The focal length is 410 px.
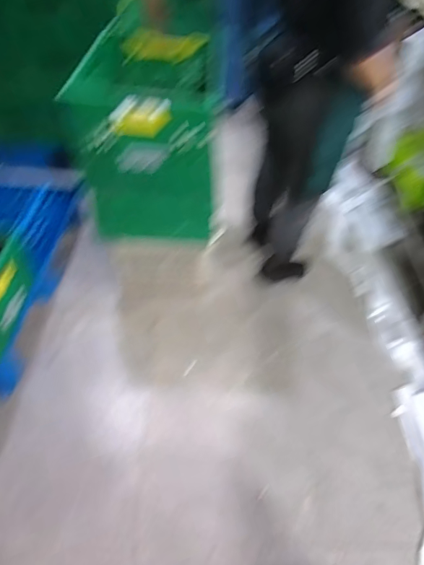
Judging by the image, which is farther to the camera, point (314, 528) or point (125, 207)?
point (125, 207)

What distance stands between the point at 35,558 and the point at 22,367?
587 mm

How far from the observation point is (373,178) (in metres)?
2.072

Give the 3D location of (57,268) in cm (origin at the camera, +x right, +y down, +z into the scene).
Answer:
(-61.4, -5.0, 164.6)

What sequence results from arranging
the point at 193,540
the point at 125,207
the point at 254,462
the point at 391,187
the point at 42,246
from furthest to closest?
the point at 391,187 → the point at 42,246 → the point at 125,207 → the point at 254,462 → the point at 193,540

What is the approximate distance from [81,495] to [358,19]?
150.5 centimetres

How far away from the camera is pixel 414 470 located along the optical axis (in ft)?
3.911

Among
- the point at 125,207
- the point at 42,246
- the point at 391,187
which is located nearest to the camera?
the point at 125,207

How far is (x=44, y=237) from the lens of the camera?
1.627 meters

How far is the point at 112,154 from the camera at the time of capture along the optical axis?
1162 millimetres

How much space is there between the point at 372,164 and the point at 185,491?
1751mm

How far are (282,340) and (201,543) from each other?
28.55 inches

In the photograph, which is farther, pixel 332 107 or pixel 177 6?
pixel 177 6

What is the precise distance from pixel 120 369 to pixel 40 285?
0.480m

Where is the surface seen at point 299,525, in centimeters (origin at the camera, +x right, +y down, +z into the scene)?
(24.0, 67.0, 107.0)

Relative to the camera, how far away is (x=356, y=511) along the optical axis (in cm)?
112.5

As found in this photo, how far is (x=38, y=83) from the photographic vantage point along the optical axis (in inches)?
80.83

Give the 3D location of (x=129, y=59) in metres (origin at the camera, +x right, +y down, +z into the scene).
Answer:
(-0.293, -0.794, 1.517)

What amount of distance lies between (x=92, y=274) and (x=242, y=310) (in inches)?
24.79

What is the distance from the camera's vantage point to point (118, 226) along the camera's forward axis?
1.327 metres

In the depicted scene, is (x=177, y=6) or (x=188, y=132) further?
(x=177, y=6)

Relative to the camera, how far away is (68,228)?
168.8 cm

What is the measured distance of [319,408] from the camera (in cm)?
131.7
